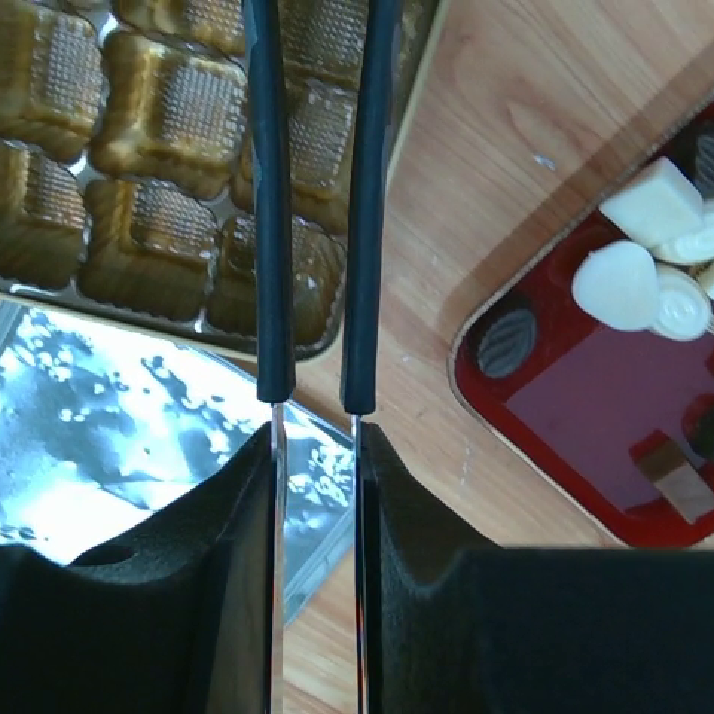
The shiny silver tray at [95, 415] would fall on which page of a book spread, right or left, if the image is printed mirrored?
right
Where would you grab the shiny silver tray at [95, 415], its right or left side, to pull it out toward the nearest side edge of the image?
left
